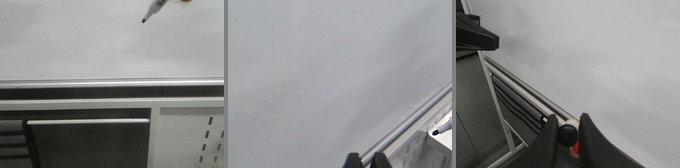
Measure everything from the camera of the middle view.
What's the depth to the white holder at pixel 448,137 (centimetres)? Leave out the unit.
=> 65.6
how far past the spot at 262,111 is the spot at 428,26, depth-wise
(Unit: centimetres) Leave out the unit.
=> 16.4
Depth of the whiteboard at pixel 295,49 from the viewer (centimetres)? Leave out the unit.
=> 23.6
